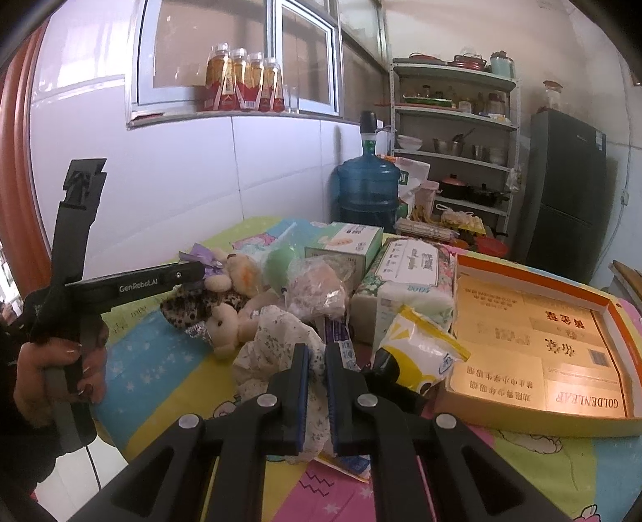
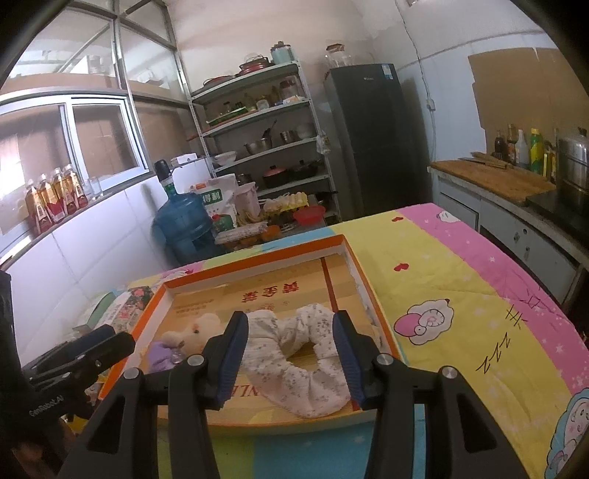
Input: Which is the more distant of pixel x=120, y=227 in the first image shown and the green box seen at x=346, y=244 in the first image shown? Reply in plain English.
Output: pixel x=120, y=227 in the first image shown
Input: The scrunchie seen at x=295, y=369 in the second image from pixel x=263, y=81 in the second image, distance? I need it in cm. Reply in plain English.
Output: It's about 228.8cm.
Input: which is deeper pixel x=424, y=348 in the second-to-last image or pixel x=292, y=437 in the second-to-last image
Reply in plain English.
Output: Pixel x=424, y=348 in the second-to-last image, by depth.
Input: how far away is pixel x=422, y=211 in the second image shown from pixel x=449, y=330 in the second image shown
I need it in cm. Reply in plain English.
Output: Roughly 26.8cm.
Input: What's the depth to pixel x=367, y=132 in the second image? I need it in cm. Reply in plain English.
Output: About 148.0cm.
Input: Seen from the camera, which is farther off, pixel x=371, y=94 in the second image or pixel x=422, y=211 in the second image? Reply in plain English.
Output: It would be pixel x=371, y=94 in the second image.
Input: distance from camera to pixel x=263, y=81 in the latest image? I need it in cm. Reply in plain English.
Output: It's roughly 163.4cm from the lens.
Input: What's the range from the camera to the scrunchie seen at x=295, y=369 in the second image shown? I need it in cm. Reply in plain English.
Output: About 15.6cm from the camera.
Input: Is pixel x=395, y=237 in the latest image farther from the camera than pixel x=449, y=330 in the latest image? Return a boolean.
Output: true
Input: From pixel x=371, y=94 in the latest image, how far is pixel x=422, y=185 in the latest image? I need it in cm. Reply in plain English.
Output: approx 90.3cm
